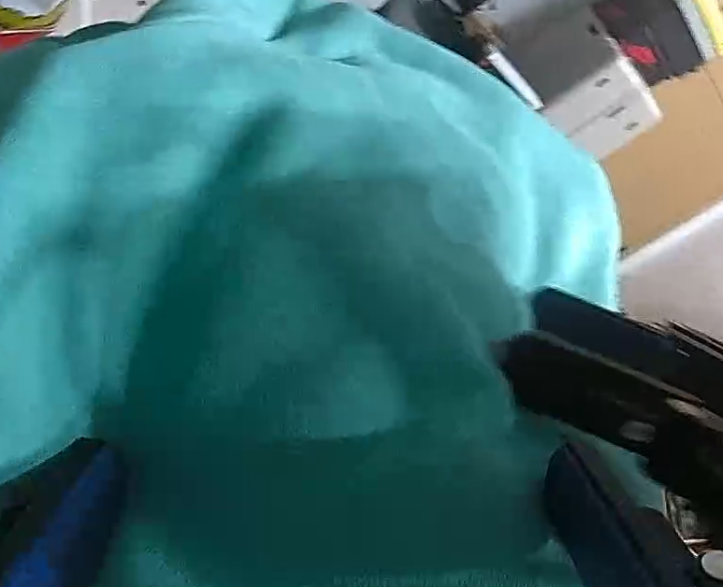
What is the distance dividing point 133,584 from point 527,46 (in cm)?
207.3

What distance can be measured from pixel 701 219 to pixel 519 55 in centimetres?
128.4

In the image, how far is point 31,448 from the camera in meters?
0.086

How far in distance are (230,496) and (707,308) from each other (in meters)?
2.581

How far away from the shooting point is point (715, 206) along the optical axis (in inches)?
91.57

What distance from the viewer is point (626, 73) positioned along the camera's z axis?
4.747 ft

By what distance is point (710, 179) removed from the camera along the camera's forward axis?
7.321 feet

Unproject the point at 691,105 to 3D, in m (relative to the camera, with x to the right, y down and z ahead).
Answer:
(1.361, -0.766, 1.982)

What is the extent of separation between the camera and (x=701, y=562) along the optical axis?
0.234ft

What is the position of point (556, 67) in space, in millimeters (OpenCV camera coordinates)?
(618, -703, 1628)

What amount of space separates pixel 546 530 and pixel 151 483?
7.8 cm

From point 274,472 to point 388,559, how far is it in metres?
0.027

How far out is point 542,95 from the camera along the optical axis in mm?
1598

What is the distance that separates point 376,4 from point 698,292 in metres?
1.855

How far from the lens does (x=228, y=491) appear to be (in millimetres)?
101

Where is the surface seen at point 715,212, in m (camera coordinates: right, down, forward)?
(1.692, -0.384, 2.342)

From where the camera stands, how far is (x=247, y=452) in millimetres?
103

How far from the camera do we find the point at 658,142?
213.6 centimetres
